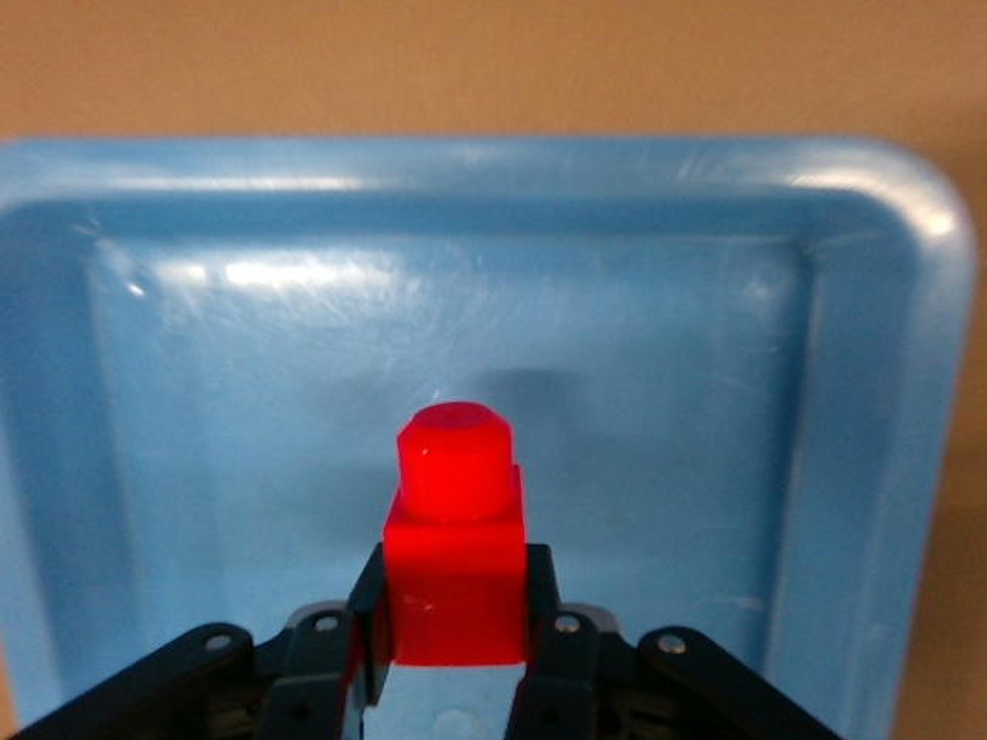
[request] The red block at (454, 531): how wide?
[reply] around 31 mm
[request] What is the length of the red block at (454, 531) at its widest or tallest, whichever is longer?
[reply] around 61 mm
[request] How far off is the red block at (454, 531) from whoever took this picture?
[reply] around 132 mm
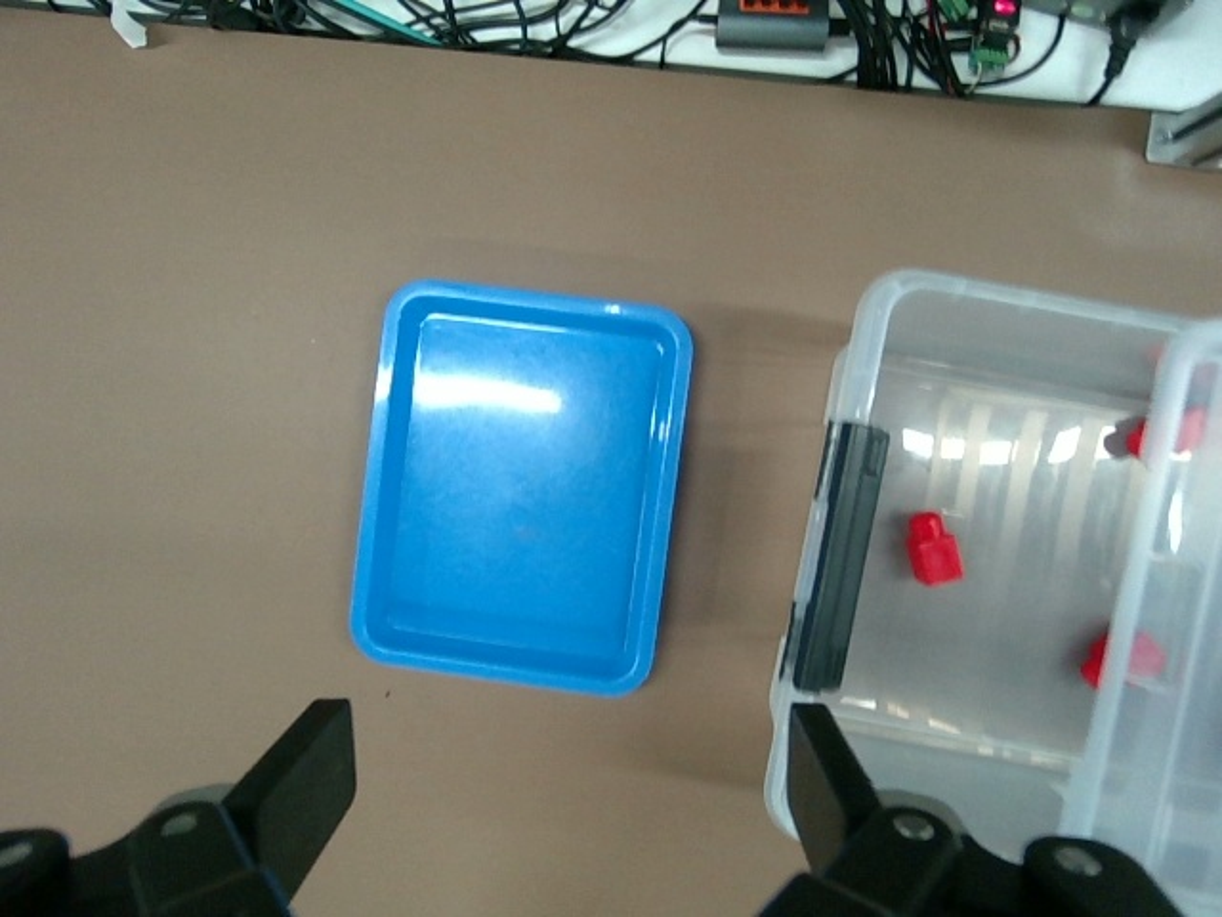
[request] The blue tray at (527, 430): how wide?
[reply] around 261 mm
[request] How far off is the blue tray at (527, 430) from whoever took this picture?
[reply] around 656 mm
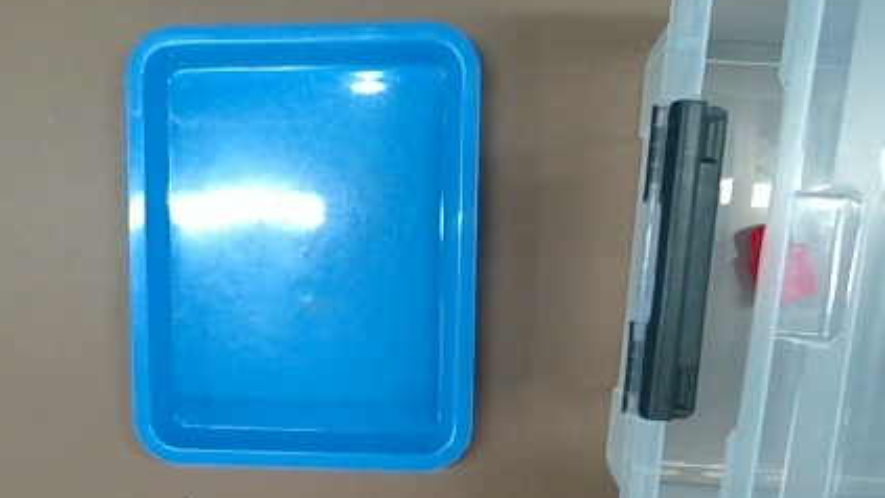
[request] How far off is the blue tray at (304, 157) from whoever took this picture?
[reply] around 631 mm
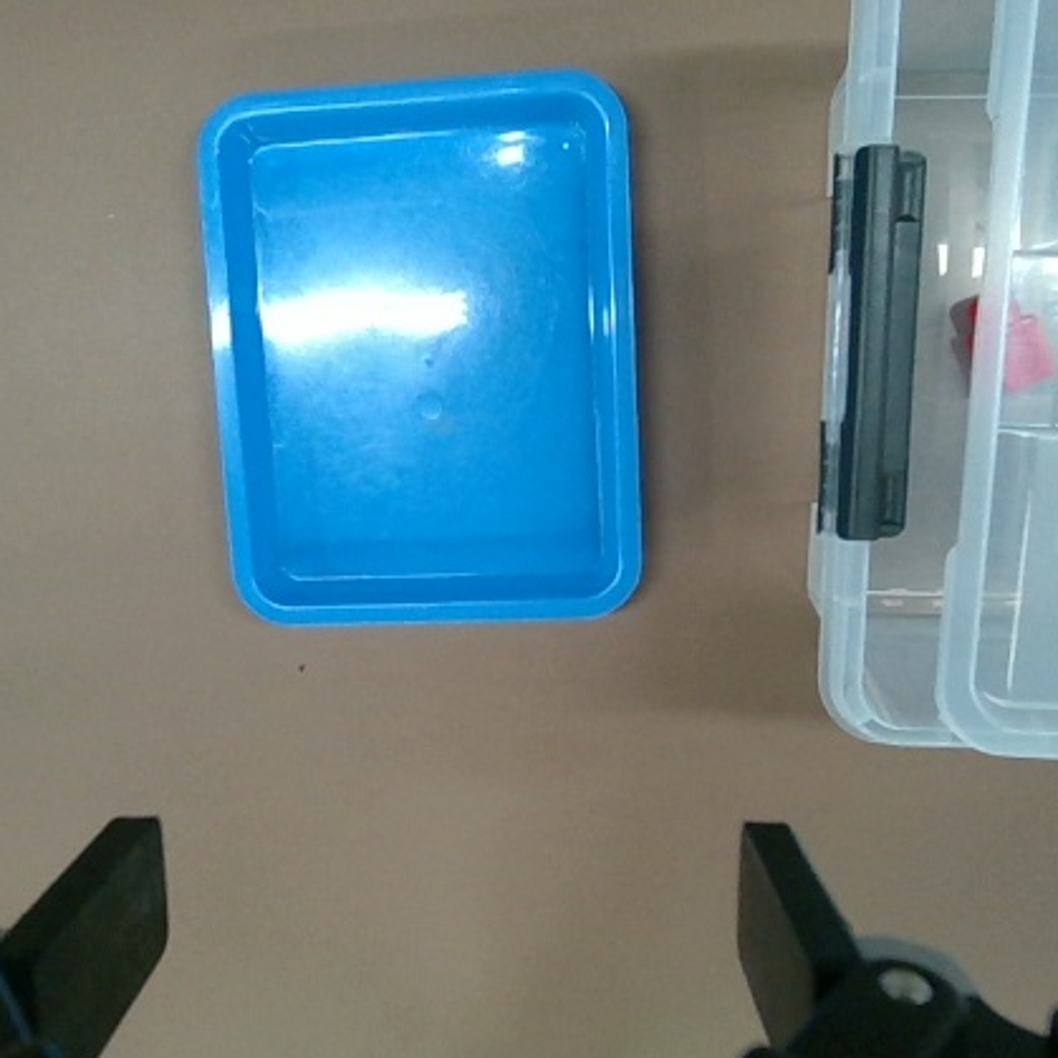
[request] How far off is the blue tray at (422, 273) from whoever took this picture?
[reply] around 627 mm
